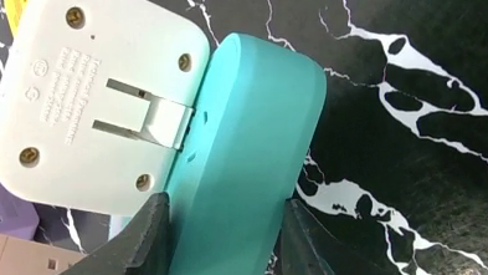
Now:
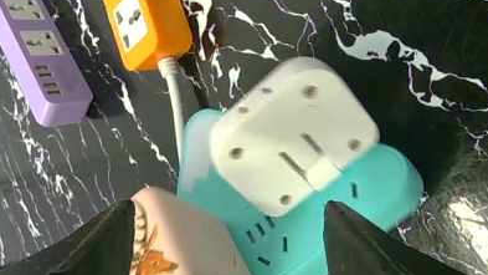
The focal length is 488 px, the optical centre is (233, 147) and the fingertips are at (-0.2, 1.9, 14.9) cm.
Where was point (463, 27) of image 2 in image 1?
[450, 187]
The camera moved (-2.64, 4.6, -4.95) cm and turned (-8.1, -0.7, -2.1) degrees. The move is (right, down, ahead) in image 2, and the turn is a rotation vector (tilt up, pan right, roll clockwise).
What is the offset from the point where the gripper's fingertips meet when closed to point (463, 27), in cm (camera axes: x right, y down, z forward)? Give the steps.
Match in image 1: (450, 187)
Lens distortion: small
With the camera's turn undone = (450, 187) rotated by (8.1, 0.7, 2.1) degrees = (456, 126)
Shift in y = 126 − 27 = 99 px
Pixels from centre = 126 − 147 = -21 px
Depth = (focal length × move down − pixels from centre × move ahead) ÷ shift = (488 × 4.6 − (-21) × (-4.95)) ÷ 99 = (2244.8 − 103.95) ÷ 99 = 2140.85 ÷ 99 = 21.6 cm
Right of the camera = (x − centre x) × depth ÷ focal length = (463 − 233) × 21.6 ÷ 488 = 10.2 cm
Down from the camera = (y − centre y) × depth ÷ focal length = (27 − 147) × 21.6 ÷ 488 = -5.3 cm
From the fingertips = (right, down, depth) − fingertips = (10.2, -5.3, 21.6) − (-0.2, 1.9, 14.9) = (10.4, -7.2, 6.7) cm
If I closed now, would that point be between the fingertips? no
